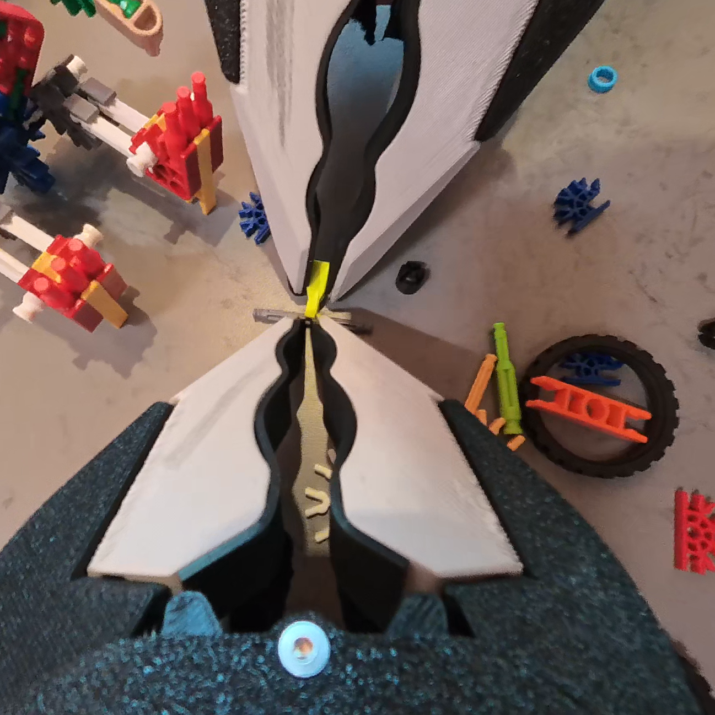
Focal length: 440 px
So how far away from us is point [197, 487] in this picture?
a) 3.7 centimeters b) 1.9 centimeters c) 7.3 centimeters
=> c
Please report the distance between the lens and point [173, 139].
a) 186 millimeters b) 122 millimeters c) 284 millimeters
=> b
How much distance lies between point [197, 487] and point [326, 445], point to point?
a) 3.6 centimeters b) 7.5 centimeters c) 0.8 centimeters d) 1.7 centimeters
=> b
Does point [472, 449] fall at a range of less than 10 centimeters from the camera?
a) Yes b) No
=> a
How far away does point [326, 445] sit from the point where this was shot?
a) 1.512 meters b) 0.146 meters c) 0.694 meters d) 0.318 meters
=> b
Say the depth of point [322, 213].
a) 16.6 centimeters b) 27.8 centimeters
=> a
